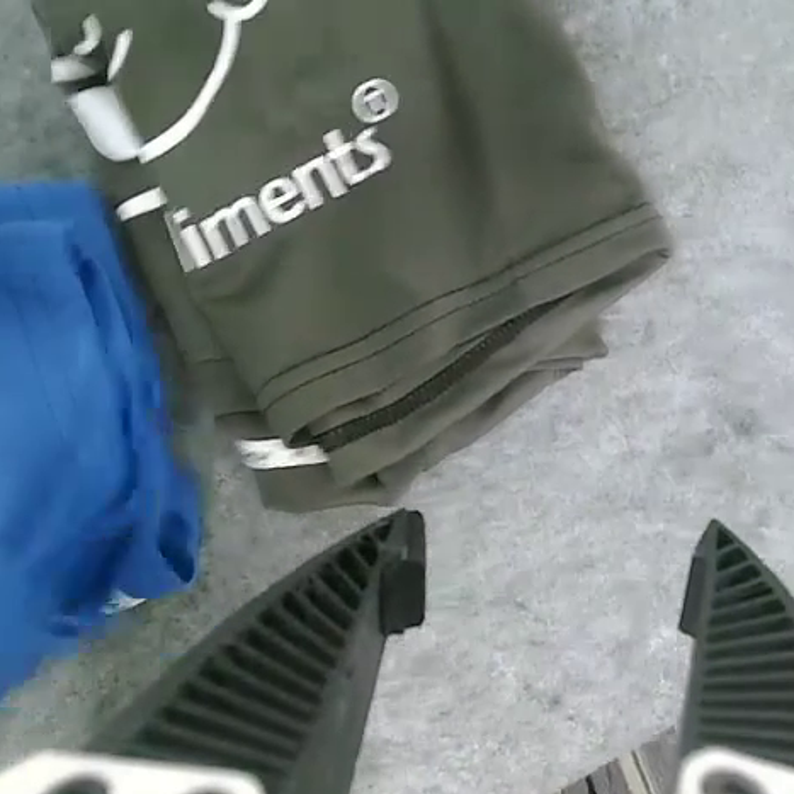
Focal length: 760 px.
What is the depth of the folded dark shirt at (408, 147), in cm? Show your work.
Real span ≈ 15.7 cm
Edge pixels: (146, 285), (575, 60)
Span in the image = √((575 − 146)² + (285 − 60)²) = 484 px
Distance = focal length × real span / span in the image = 760 × 15.7 / 484 = 24.7 cm
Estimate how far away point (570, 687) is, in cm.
29.8
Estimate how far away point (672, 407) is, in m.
0.302
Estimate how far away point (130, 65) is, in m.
0.215
